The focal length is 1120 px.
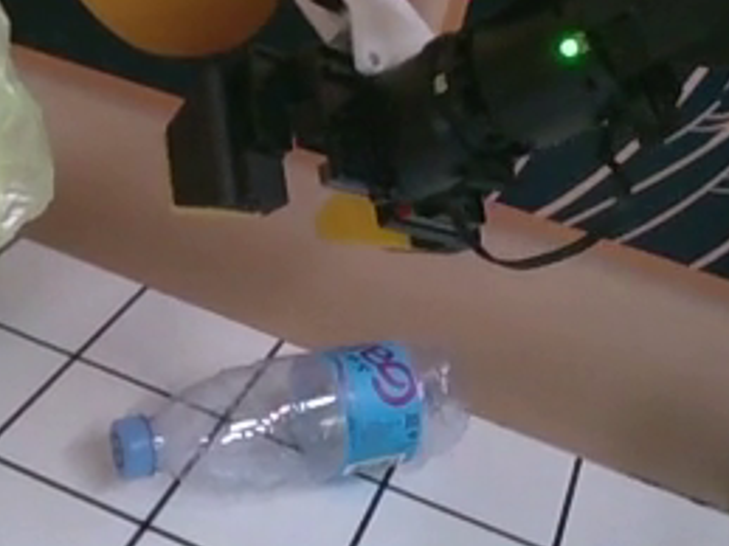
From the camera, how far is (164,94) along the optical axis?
0.748 m

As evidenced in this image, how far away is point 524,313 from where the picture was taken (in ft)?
2.431

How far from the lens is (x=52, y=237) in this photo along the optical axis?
815 mm

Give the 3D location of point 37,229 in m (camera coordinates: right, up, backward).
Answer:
(-0.244, 0.033, -0.814)

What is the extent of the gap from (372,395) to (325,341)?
0.664 ft

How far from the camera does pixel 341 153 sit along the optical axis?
448mm

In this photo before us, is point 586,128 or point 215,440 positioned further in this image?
point 215,440

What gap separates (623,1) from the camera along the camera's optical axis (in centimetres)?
36.5

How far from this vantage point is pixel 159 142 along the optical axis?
765mm

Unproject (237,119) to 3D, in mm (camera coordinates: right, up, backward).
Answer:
(-52, 62, -454)

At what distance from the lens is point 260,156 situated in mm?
451

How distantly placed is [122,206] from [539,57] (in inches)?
17.91

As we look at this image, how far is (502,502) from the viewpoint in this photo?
0.642m

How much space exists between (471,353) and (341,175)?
0.342 meters

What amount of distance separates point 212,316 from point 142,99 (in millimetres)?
157

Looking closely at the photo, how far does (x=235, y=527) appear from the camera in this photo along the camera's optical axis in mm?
576

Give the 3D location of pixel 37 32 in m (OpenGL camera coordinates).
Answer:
(-0.225, 0.166, -0.753)

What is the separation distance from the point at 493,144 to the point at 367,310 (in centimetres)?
35.0

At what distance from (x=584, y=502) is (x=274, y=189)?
0.314m

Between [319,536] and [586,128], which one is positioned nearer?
[586,128]
